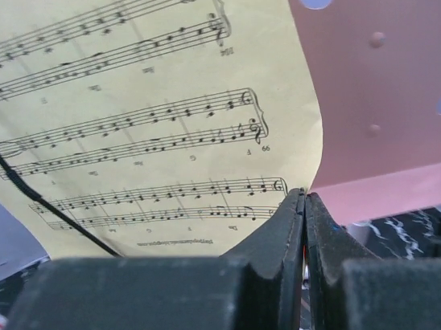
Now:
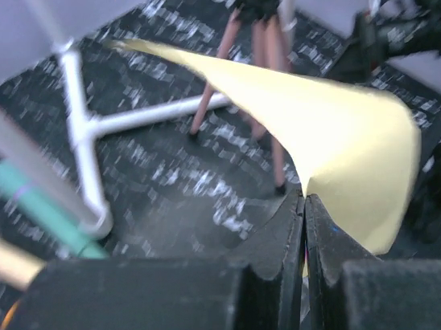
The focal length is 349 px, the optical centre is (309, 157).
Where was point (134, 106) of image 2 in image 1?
hidden
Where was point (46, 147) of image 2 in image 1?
hidden
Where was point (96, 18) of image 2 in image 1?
hidden
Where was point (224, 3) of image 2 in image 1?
hidden
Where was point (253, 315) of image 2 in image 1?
on the gripper
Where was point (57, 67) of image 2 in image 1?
hidden
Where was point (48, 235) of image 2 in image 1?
out of view
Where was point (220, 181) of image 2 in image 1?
out of view
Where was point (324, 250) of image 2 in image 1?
on the gripper
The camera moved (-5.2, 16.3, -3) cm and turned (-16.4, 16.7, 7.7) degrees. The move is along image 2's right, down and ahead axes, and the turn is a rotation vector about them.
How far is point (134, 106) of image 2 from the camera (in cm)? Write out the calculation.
Match in image 1: hidden, so can't triangulate
Depth ≈ 66.6 cm
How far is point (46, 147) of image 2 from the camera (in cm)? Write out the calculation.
Match in image 1: hidden, so can't triangulate
Depth ≈ 59.8 cm
